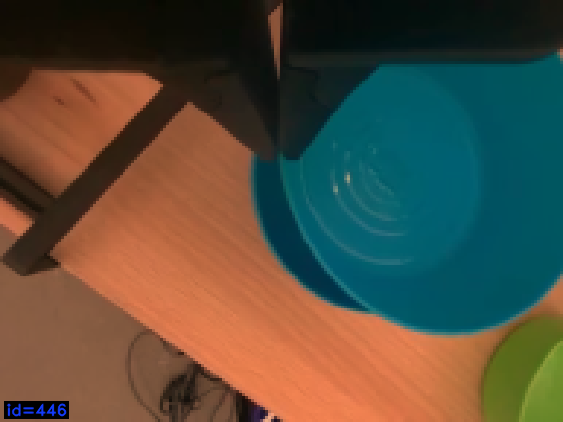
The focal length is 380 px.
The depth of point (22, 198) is 0.322 m.
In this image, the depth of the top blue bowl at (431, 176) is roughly 0.160 m.
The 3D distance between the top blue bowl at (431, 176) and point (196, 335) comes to 0.144 m.
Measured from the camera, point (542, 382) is 0.232 m away.
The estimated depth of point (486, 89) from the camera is 0.150 m.
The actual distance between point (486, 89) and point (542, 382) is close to 0.202 m.
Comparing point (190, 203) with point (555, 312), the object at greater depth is point (555, 312).
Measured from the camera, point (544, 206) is 0.139 m away.
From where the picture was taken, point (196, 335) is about 0.206 m away.
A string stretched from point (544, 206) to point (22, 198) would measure 0.358 m.
